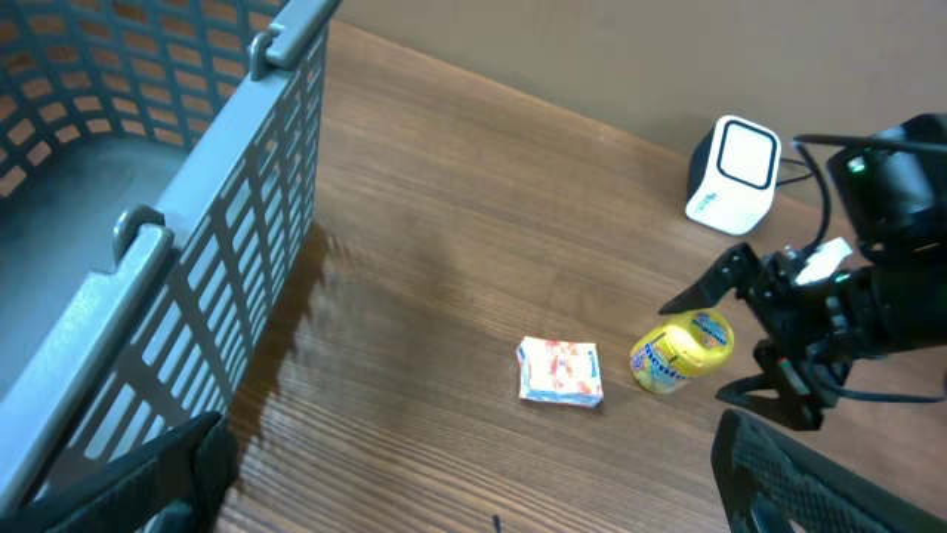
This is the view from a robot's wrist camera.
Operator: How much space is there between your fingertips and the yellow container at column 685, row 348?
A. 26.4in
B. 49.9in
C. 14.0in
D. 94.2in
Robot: C
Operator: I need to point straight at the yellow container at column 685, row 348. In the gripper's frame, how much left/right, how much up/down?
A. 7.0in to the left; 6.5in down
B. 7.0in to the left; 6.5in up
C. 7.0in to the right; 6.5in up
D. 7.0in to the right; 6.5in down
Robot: D
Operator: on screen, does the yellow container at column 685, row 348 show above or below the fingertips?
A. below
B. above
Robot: B
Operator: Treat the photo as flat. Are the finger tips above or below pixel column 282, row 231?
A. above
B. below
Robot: B
